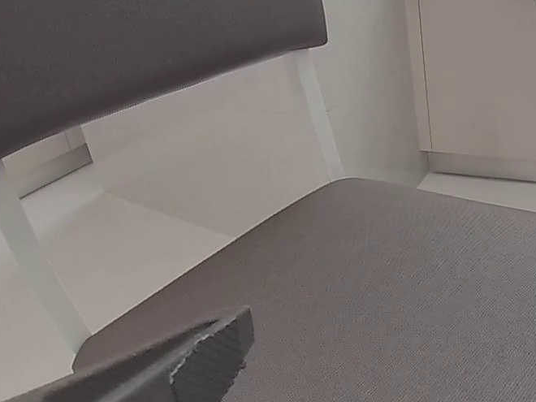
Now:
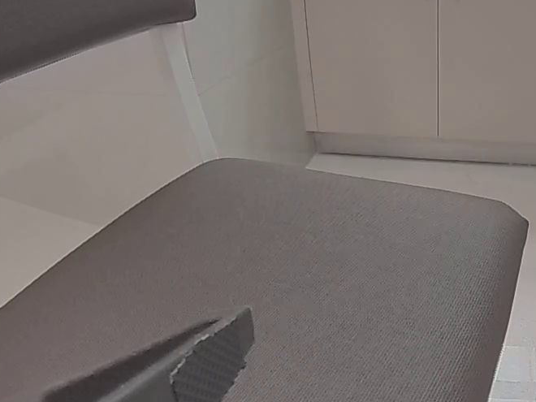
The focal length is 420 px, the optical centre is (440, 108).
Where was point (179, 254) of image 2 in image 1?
[311, 271]
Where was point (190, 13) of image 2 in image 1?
[322, 39]
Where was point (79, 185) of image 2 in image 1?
[201, 193]
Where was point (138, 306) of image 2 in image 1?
[269, 319]
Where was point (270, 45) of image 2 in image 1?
[387, 67]
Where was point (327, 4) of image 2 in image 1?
[443, 27]
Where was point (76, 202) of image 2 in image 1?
[196, 209]
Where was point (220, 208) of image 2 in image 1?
[350, 227]
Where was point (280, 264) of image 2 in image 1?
[411, 287]
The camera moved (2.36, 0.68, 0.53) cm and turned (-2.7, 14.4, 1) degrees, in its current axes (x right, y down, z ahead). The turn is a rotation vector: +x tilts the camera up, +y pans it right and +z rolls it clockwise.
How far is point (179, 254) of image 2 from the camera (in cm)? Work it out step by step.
Same point in image 1: (311, 271)
Lens distortion: too large to triangulate
Estimated depth ≈ 30.0 cm
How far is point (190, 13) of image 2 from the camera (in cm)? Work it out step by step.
Same point in image 1: (322, 39)
Lens distortion: too large to triangulate
Estimated depth ≈ 41.6 cm
